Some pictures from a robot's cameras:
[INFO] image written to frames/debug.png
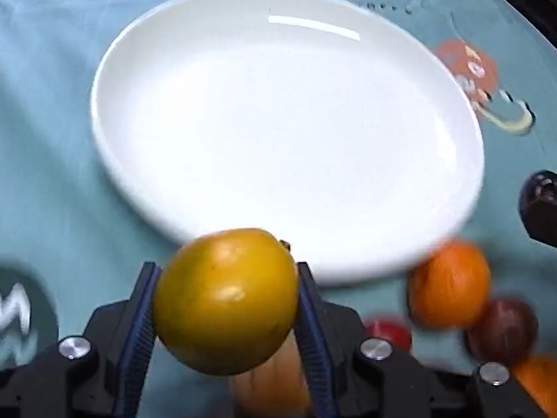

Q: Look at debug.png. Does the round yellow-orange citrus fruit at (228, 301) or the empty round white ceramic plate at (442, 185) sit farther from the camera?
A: the empty round white ceramic plate
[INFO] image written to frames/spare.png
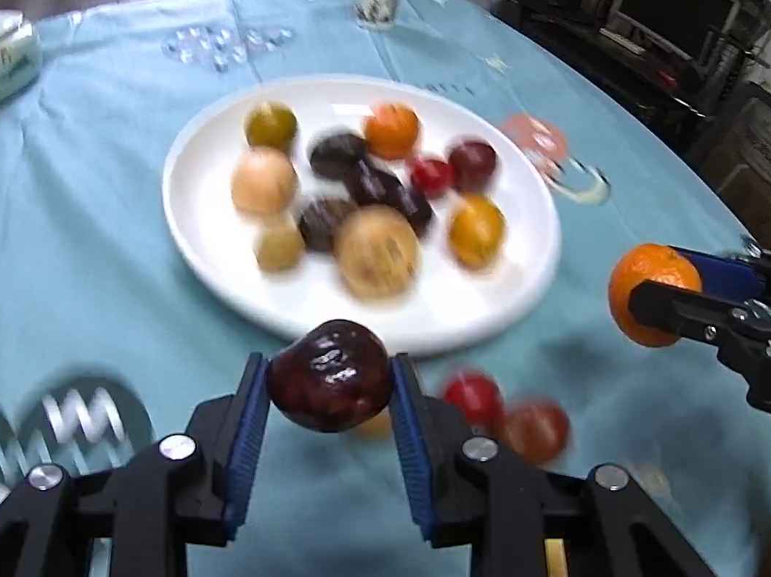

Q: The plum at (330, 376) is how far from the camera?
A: 10.0 centimeters
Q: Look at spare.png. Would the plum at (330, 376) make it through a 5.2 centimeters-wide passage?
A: yes
